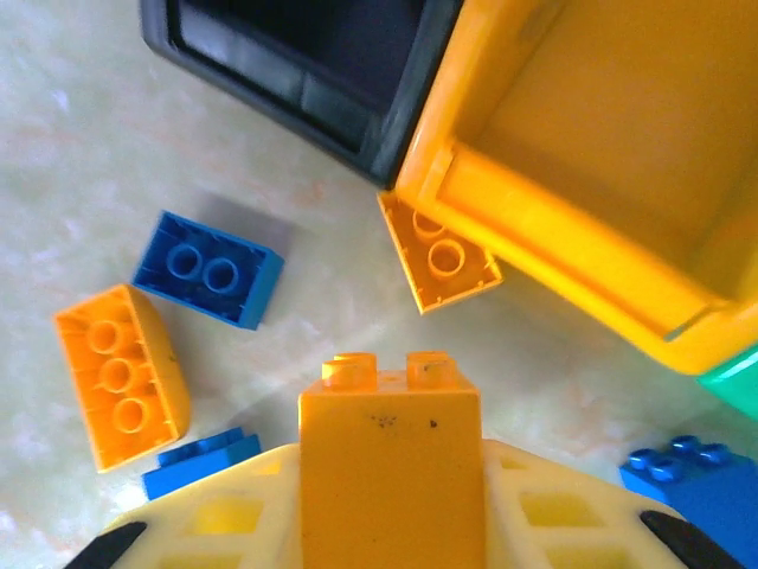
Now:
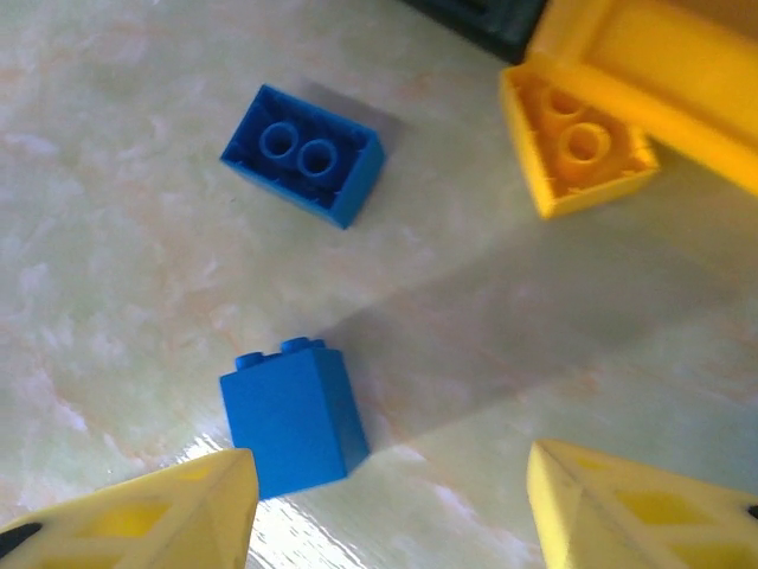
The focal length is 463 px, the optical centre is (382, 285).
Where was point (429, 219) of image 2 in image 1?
[327, 314]
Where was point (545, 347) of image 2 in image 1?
hidden
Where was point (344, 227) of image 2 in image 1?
[252, 329]
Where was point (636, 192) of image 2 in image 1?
[496, 286]
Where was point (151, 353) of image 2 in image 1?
[76, 449]
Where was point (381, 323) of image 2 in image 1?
[290, 408]
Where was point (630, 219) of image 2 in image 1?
[492, 309]
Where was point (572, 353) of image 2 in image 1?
hidden
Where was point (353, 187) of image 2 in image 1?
[256, 297]
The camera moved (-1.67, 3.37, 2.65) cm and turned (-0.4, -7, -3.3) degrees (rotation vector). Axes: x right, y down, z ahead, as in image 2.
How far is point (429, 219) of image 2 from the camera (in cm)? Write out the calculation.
Same point in image 1: (327, 314)
Lens distortion: small
Without the rotation = (327, 314) rotated by (0.4, 7, 3.3) degrees = (382, 309)
Parallax in y = 309 - 219 = 90 px
Pixels from centre = 309 - 285 = 24 px
Depth = (focal length * move down - pixels from centre * move ahead) / parallax = (463 * 3.37 - 24 * 2.65) / 90 = (1560.31 - 63.6) / 90 = 1496.71 / 90 = 16.6 cm
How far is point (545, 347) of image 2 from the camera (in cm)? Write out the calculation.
Same point in image 1: hidden, so can't triangulate
Estimated depth ~ 15.3 cm
